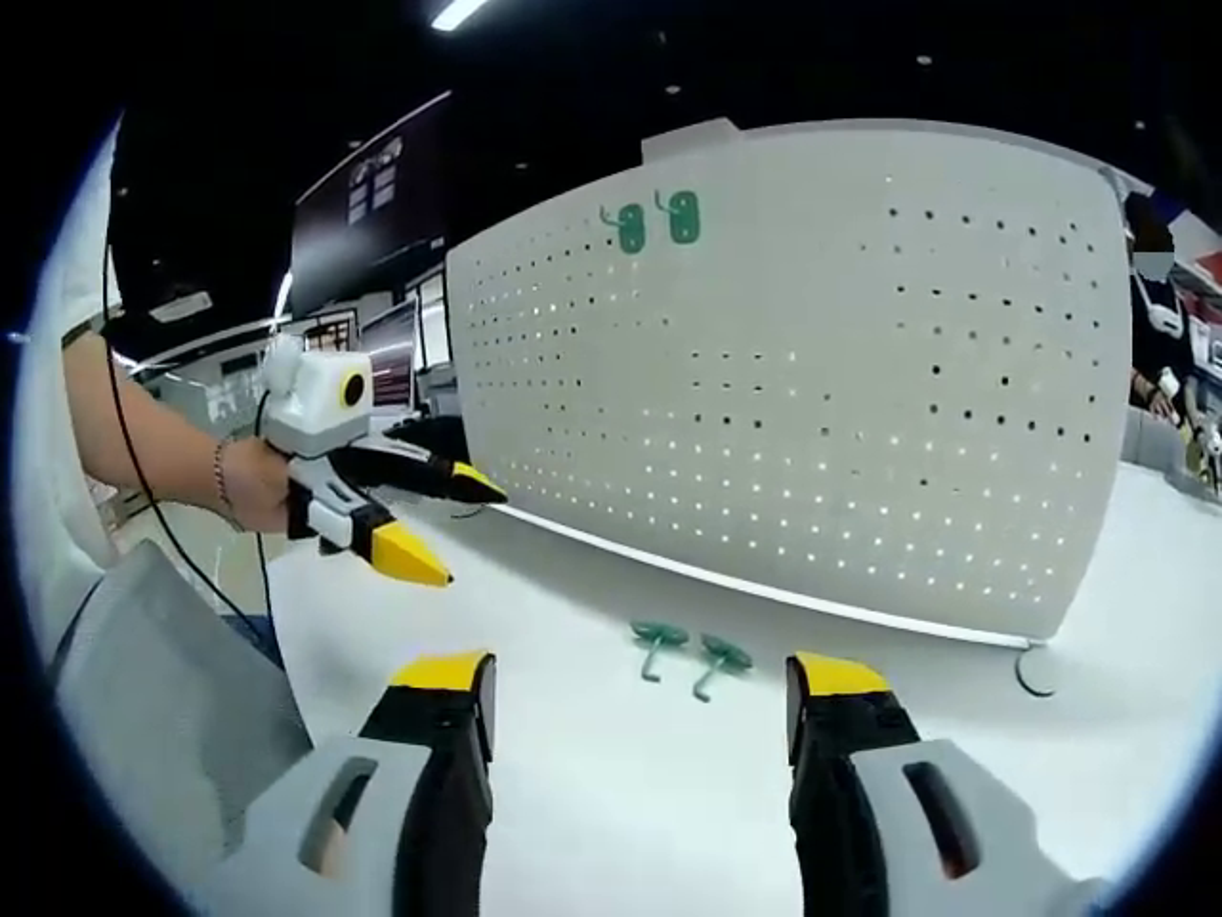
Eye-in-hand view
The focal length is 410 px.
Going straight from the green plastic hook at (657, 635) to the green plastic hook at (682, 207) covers 0.333 m.
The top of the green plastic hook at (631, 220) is 0.334 m above the table.
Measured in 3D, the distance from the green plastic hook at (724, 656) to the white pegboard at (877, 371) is 0.224 m.
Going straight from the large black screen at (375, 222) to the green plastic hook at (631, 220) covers 0.651 m.
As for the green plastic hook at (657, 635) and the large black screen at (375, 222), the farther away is the large black screen.
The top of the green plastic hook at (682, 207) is 0.335 m above the table.
